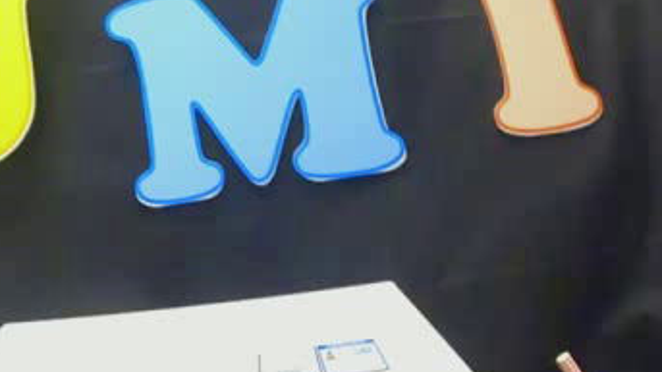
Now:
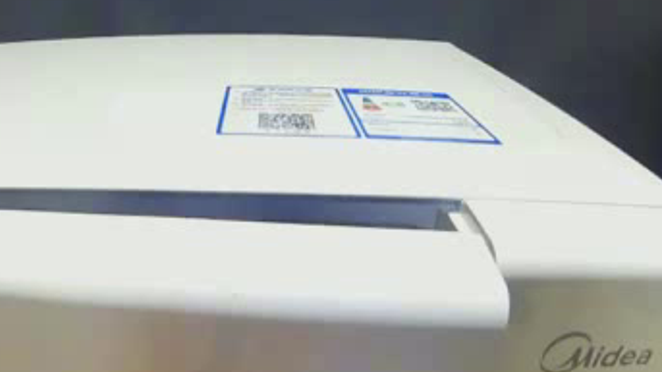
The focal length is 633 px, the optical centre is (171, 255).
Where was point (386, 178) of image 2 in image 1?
out of view
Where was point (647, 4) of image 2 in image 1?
[551, 189]
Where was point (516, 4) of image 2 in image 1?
[449, 217]
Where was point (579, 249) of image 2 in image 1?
out of view
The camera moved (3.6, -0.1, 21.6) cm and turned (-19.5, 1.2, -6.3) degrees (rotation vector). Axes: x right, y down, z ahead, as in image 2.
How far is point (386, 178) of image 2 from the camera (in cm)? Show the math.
In image 1: out of view, so can't triangulate
Estimated depth ≈ 14.1 cm
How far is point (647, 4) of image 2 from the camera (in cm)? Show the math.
In image 1: (551, 189)
Lens distortion: too large to triangulate
Estimated depth ≈ 42.4 cm
